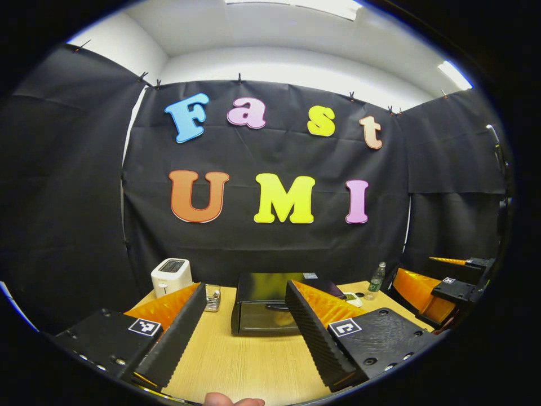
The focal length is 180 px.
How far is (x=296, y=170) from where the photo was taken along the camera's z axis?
897 millimetres

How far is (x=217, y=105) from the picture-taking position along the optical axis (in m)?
0.832

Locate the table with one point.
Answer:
(240, 361)

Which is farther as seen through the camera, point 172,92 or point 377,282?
point 172,92

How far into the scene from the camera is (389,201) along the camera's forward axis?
3.005ft

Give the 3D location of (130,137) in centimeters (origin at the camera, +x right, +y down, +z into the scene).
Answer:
(-73.3, -40.8, 68.7)

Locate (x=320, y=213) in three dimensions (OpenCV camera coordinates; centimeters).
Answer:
(26.5, 6.4, 91.7)

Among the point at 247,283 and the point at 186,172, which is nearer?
the point at 247,283

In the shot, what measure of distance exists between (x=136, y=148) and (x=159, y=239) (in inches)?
21.93

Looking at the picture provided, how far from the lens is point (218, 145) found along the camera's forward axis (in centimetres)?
84.2

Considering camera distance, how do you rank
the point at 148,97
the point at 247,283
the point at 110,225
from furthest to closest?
the point at 148,97 > the point at 110,225 > the point at 247,283

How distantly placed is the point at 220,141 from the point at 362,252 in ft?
3.462

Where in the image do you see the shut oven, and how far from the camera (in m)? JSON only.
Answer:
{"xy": [266, 308], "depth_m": 0.390}

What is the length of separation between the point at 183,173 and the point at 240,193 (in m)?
0.311

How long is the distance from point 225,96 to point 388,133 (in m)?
1.057

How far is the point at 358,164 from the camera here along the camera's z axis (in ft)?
3.084

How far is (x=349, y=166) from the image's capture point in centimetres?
93.1

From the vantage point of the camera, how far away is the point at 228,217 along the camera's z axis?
2.788 ft

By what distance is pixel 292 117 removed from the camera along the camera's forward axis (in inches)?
35.14
